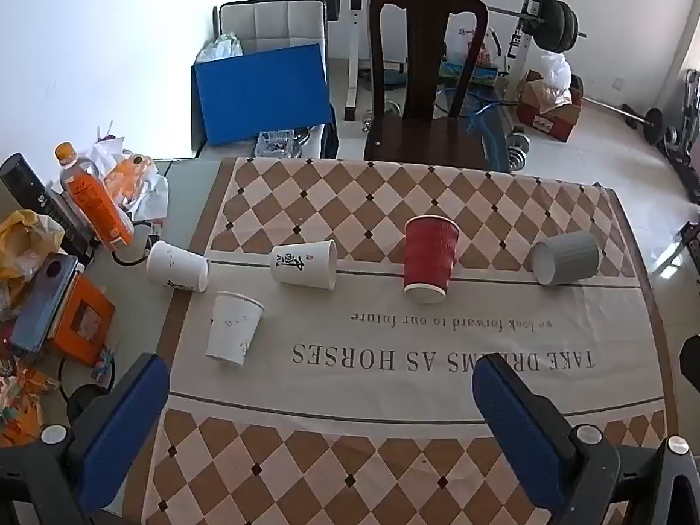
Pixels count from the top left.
Calculate the distance from the red cup at [428, 261] to the white paper cup at [297, 264]. Give it in millimetres.
Answer:
186 mm
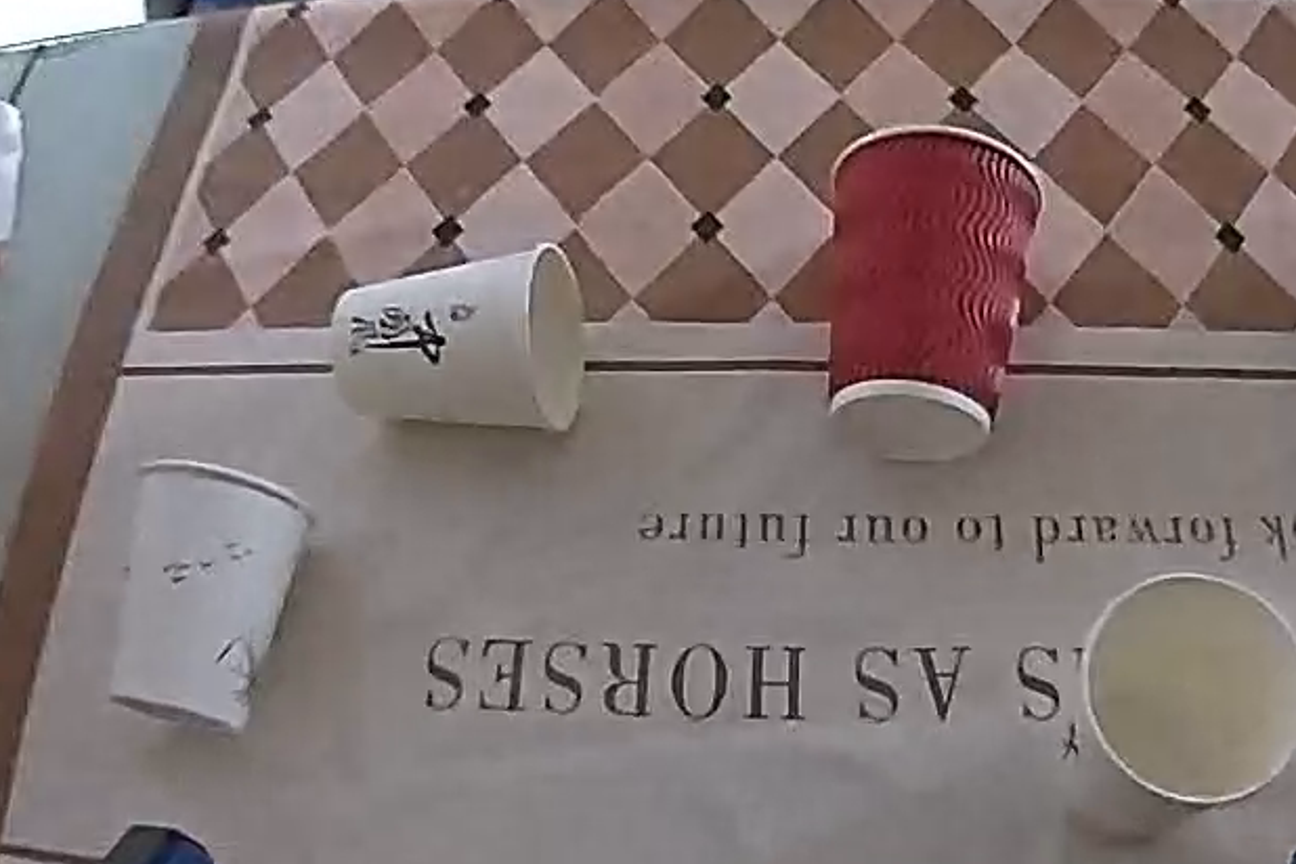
Calculate the distance from the red ribbed paper cup at [925, 206] to the plain white paper cup at [214, 537]. Give it in millimetres.
Answer:
291 mm
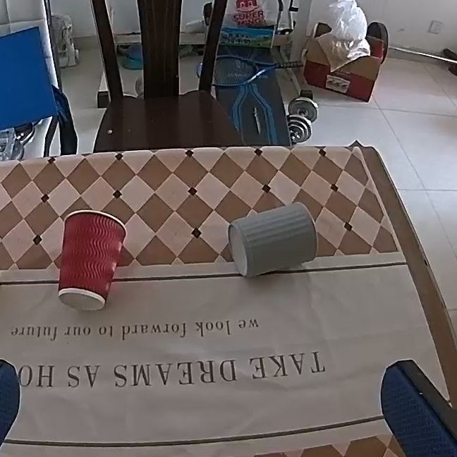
Calculate the distance from the grey ribbed cup at [279, 238] to the red ribbed cup at [91, 235]. Give it in millimetres.
Answer:
241 mm
